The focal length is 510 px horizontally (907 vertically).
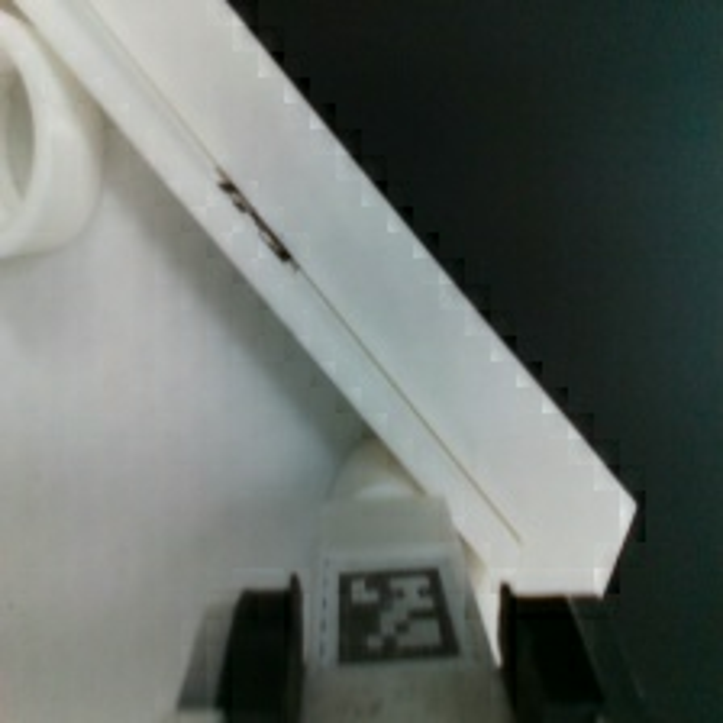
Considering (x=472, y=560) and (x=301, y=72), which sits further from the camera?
(x=301, y=72)

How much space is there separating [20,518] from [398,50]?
0.480 feet

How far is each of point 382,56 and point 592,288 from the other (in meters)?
0.073

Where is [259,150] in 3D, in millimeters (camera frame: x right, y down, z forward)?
(-27, -29, 127)

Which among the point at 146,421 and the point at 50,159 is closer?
the point at 50,159

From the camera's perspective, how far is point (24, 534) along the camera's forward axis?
0.542 feet

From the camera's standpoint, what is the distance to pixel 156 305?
158mm

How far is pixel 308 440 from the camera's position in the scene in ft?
0.514

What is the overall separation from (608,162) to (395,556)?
3.84 inches

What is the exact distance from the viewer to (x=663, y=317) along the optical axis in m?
0.148

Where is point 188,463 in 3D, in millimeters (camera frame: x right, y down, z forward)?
(-56, 19, 160)

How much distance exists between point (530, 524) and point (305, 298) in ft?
0.211

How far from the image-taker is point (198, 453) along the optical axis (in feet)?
0.523

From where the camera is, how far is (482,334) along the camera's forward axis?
0.124m

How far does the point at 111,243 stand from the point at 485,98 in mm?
117

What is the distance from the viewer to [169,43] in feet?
0.422

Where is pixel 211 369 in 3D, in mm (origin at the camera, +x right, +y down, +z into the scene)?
(-48, 2, 158)

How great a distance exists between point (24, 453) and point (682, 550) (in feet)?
0.668

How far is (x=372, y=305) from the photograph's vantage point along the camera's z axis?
12.7 cm

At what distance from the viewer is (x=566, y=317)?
150 millimetres

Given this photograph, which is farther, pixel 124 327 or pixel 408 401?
pixel 124 327
